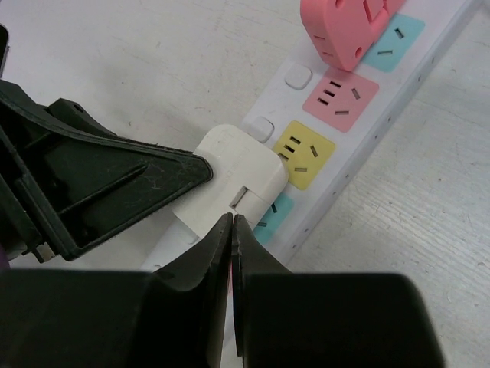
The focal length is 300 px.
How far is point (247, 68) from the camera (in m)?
0.244
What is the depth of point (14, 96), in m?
0.155
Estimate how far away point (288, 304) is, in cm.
3.2
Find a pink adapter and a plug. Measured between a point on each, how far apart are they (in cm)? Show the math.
Pink adapter: pixel (342, 27), depth ≈ 15.1 cm
Plug: pixel (249, 180), depth ≈ 17.2 cm
Offset across the image ≈ 9.1 cm
Depth offset = 17.2 − 15.1 = 2.1 cm
Straight-line distance = √(offset across the image² + depth offset²) = √(9.1² + 2.1²) = 9.3 cm
